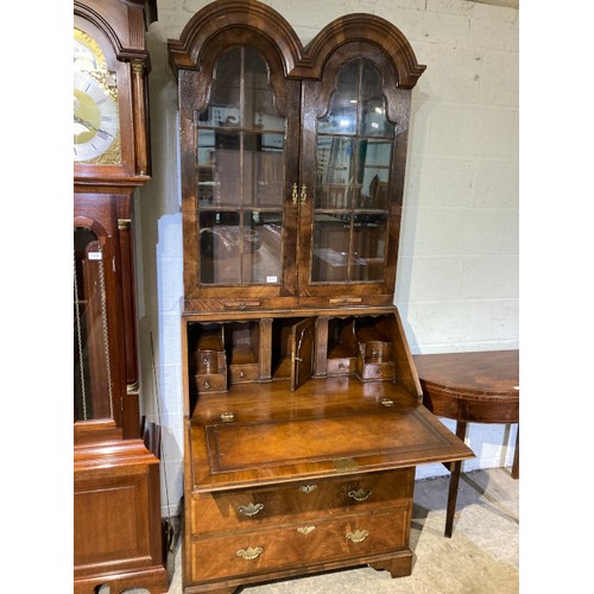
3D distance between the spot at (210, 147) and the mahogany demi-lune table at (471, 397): 1.4m
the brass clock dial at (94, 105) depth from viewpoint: 2.1m
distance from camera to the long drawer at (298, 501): 2.3m
